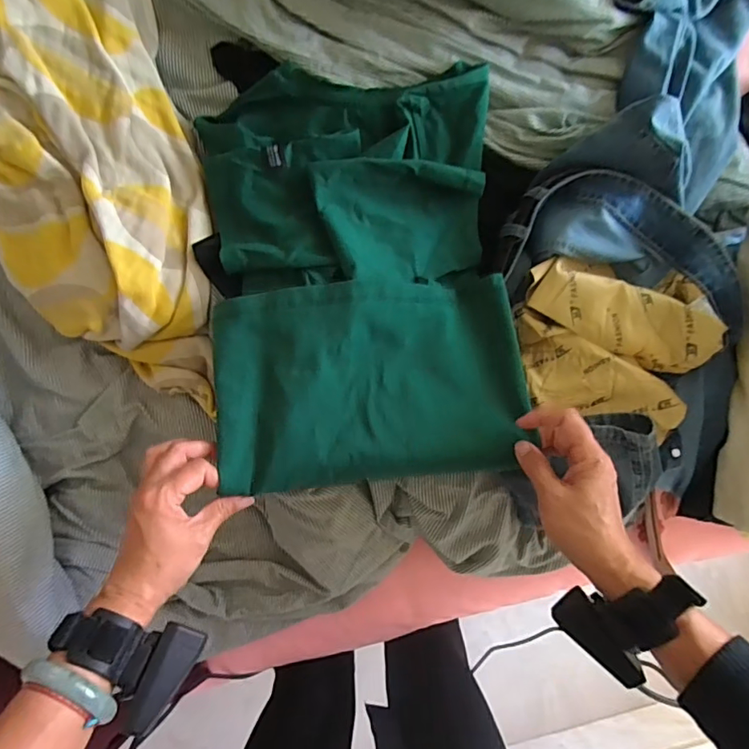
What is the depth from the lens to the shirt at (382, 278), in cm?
44.8
